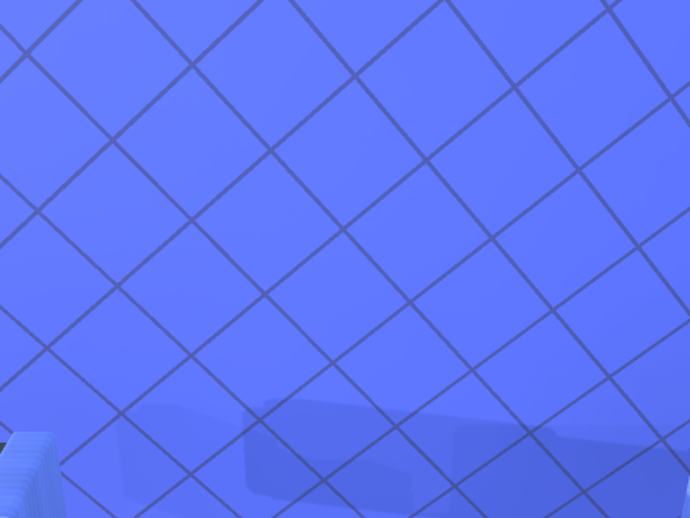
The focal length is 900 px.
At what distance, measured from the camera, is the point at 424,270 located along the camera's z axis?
0.518ft

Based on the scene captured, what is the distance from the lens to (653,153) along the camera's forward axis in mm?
152

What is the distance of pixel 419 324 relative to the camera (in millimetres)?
161

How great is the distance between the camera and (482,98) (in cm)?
14.7

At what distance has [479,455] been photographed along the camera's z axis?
0.172 meters

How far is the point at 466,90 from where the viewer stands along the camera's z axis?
14.7 cm

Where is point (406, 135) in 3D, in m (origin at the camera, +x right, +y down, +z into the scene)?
(0.010, -0.020, 0.149)

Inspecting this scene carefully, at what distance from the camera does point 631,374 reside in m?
0.167

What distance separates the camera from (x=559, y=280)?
0.159 meters

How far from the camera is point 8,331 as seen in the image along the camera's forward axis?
15.9 centimetres
